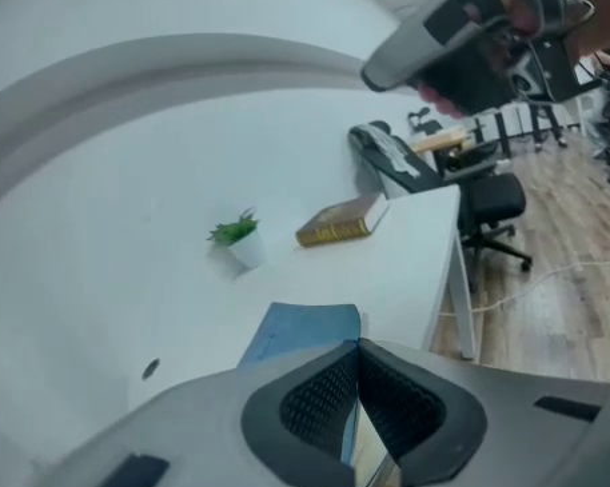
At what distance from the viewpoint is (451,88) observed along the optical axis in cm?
8.9

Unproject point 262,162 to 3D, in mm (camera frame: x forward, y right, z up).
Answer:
(760, -172, 312)

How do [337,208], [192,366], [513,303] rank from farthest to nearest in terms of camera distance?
[513,303] > [337,208] > [192,366]

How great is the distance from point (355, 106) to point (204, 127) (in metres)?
1.07

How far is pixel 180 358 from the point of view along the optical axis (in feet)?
1.30

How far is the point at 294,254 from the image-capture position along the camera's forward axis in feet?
1.88

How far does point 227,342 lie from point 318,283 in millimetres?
211

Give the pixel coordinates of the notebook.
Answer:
(305, 332)

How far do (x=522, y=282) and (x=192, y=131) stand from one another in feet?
5.36

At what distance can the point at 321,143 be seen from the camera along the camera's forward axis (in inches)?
38.28

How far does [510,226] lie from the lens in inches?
37.26

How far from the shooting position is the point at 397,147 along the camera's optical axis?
1.08m

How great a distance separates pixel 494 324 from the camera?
2.143ft

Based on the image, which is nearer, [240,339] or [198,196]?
[240,339]

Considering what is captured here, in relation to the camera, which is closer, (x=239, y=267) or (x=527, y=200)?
(x=239, y=267)

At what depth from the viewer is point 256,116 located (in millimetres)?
748

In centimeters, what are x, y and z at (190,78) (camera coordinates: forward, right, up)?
(57.4, -43.7, 57.4)

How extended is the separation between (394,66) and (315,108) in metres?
1.08
